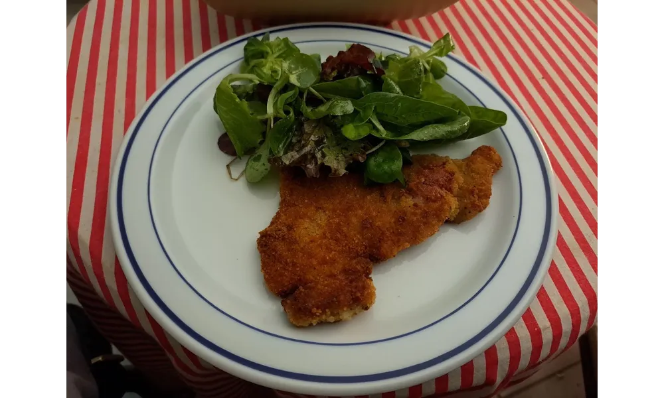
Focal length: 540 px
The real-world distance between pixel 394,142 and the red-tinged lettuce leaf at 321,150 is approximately 4.8 cm.
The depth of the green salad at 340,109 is 34.1 cm.
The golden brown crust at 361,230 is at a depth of 32.4 cm.
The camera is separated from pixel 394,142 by 34.8 cm.
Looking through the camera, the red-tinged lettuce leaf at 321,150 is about 34.2 cm away.
